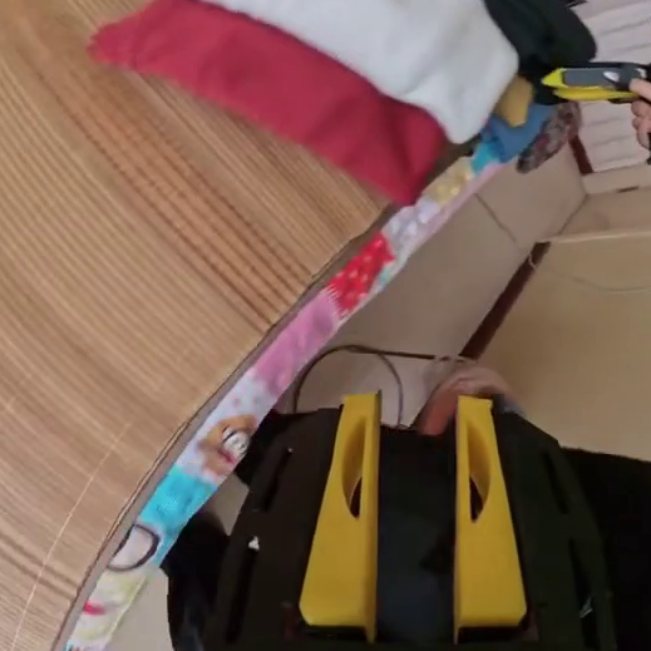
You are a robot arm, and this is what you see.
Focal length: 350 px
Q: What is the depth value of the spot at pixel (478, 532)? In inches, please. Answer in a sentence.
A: The camera sees the spot at pixel (478, 532) at a depth of 2.5 inches.
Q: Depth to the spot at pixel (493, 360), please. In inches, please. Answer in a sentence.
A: The picture puts the spot at pixel (493, 360) at a depth of 47.1 inches.
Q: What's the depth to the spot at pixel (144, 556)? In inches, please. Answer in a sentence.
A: By my estimate, the spot at pixel (144, 556) is 10.6 inches from the camera.
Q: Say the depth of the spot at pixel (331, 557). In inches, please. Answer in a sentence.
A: The z-distance from the camera to the spot at pixel (331, 557) is 2.6 inches.
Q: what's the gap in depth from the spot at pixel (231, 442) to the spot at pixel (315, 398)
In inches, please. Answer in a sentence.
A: The distance from the camera to the spot at pixel (315, 398) exceeds that to the spot at pixel (231, 442) by 28.8 inches.
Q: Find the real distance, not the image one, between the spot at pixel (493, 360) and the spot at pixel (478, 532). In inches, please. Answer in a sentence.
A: The distance separating the spot at pixel (493, 360) and the spot at pixel (478, 532) is roughly 50.2 inches.
